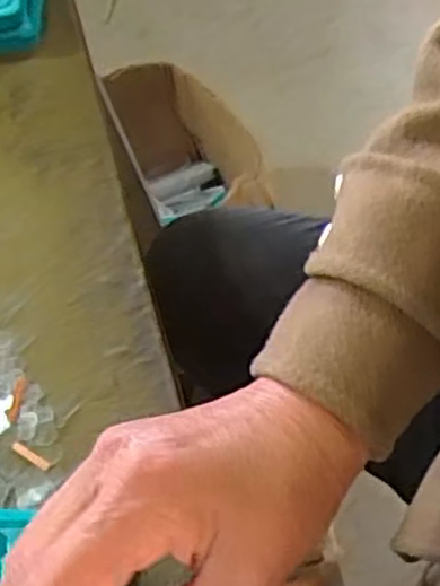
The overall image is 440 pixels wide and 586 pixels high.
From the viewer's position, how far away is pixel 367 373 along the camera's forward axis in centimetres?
26.8

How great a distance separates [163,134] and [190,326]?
723mm

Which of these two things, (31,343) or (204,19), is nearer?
(31,343)

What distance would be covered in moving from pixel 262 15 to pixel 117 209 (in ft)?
3.939

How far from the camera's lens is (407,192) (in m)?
0.285

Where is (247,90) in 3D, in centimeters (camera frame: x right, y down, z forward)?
(5.5, -38.7, 152.2)

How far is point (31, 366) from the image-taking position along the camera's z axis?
0.396m

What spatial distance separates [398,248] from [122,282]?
0.175m

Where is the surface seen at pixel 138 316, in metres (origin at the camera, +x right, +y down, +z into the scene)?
(-0.039, 0.012, 0.399)

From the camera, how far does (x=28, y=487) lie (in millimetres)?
364

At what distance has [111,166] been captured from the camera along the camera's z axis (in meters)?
0.448

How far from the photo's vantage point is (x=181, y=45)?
1.534 meters

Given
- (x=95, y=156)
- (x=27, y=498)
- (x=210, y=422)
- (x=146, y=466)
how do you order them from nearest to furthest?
(x=146, y=466), (x=210, y=422), (x=27, y=498), (x=95, y=156)

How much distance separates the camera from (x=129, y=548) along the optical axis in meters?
0.226

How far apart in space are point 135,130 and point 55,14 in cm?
62.9

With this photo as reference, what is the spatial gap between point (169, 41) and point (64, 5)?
1047mm

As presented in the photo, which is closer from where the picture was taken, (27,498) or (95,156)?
(27,498)

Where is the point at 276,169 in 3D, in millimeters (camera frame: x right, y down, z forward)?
(94, -200, 1287)

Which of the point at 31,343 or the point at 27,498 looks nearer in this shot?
the point at 27,498

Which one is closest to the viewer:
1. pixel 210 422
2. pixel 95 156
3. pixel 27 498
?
pixel 210 422

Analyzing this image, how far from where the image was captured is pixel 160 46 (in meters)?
1.547

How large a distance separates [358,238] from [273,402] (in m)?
0.068

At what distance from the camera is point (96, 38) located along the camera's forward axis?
153.3cm
